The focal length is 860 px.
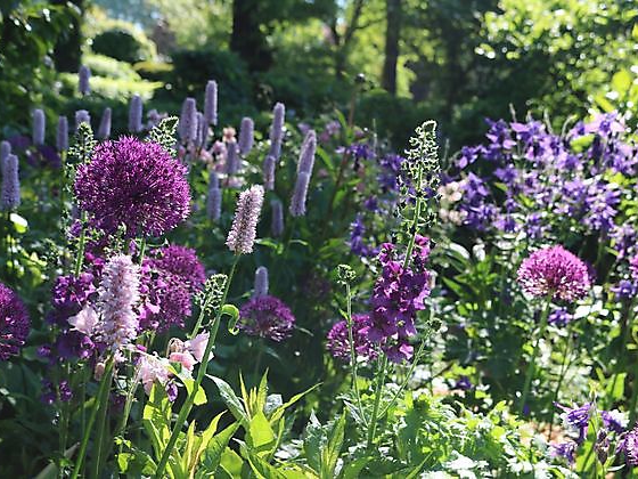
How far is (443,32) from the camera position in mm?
21862

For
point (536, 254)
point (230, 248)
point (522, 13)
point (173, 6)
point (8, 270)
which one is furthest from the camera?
point (173, 6)

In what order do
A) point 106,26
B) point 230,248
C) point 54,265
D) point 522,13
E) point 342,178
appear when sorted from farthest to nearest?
point 106,26
point 522,13
point 342,178
point 54,265
point 230,248

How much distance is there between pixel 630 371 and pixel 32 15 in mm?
3720

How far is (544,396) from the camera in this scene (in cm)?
398

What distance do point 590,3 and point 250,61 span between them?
13.2m

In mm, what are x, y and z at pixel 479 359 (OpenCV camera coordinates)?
(735, 552, 3950)

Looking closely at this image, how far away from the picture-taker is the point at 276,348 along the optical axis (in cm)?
404

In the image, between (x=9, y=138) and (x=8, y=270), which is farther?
(x=9, y=138)

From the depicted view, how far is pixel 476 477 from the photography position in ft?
7.82

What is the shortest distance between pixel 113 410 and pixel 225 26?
26739 millimetres

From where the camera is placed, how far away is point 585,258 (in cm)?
638

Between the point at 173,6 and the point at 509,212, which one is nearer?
the point at 509,212

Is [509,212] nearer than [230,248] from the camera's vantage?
No

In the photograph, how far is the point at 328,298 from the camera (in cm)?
415

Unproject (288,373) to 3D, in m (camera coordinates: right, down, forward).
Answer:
(-0.13, 0.59, 3.80)

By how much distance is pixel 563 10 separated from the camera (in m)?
7.06

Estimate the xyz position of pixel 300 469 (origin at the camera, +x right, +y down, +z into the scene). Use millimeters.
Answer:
(-47, 575, 2159)

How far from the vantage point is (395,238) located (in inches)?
91.7

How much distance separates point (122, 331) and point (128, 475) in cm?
75

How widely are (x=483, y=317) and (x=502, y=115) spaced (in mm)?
6304

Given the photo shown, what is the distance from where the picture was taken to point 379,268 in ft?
9.57

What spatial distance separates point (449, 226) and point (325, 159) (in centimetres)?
78
